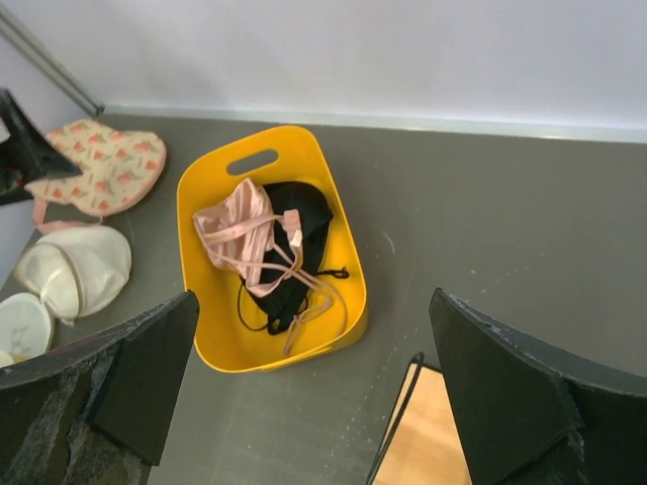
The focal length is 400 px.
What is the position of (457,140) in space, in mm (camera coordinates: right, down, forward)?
(209, -164, 616)

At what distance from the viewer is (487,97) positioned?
583mm

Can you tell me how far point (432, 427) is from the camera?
0.316 m

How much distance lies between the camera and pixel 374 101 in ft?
2.144

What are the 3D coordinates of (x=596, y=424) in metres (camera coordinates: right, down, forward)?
(0.043, 0.028, 0.062)

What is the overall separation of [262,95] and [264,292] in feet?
1.279

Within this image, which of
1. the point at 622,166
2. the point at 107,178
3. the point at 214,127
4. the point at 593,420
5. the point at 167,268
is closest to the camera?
the point at 593,420

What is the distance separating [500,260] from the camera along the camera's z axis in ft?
1.723

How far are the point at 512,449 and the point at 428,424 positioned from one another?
0.829 feet

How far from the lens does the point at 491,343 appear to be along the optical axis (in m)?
0.098

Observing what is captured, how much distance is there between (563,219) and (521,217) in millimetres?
53

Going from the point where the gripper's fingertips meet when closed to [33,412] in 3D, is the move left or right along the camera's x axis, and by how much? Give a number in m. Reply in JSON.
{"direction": "left", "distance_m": 0.044}

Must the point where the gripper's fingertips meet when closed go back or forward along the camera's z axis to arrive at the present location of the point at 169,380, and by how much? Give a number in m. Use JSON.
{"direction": "back", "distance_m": 0.027}

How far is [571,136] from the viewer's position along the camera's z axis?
57.5cm

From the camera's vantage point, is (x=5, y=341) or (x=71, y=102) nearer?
(x=5, y=341)

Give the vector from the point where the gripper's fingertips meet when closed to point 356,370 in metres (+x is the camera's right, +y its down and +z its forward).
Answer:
(0.046, 0.140, 0.362)

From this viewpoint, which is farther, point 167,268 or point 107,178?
point 107,178

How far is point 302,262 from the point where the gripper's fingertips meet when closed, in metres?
0.397

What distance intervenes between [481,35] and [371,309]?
382mm

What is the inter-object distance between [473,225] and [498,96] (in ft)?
0.653

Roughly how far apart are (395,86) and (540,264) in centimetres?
33.5

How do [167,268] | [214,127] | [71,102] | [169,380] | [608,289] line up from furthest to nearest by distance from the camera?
1. [71,102]
2. [214,127]
3. [167,268]
4. [608,289]
5. [169,380]

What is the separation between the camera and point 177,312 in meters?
0.129

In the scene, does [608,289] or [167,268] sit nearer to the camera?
[608,289]

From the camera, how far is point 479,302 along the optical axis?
1.672 ft

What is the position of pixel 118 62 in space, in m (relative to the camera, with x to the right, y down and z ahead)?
(-0.379, -0.341, 0.726)

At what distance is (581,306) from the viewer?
48.0 centimetres
